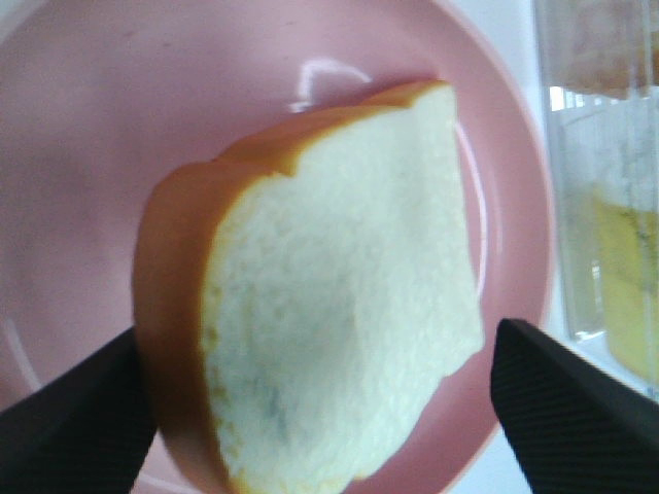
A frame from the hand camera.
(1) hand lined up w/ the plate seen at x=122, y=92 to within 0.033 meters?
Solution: No
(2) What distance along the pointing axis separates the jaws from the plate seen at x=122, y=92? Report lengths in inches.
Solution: 2.2 inches
